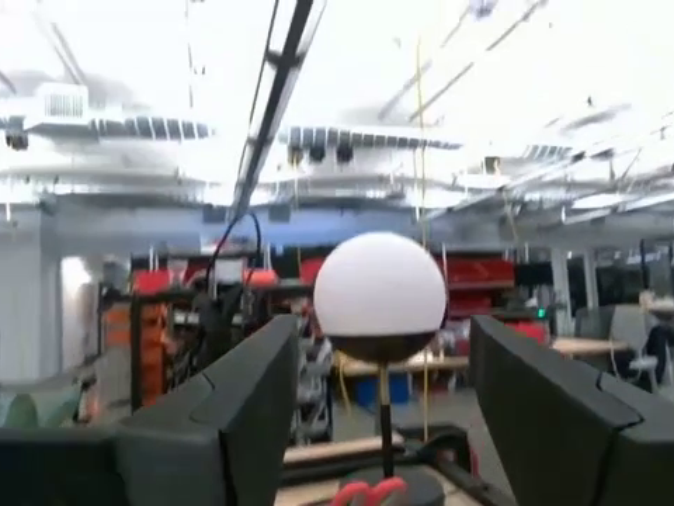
[request] distance camera the surface at [362, 392]
Give it in m.
[reply] 3.23 m
[request] please estimate depth for the surface at [448, 52]
Give it in m.
[reply] 3.45 m
[request] If I'm looking through this camera, how far away is the surface at [228, 34] (m)?
[reply] 3.36 m
[request] Who is nearer to the camera, the surface at [347, 472] or the surface at [177, 173]?
[reply] The surface at [347, 472]
[request] What's the z-distance of the surface at [385, 110] from the camera (m)?
[reply] 4.02 m
[request] Tell me how far into the scene the surface at [230, 166] sits, measured from the camera. Give it in m.
[reply] 4.62 m
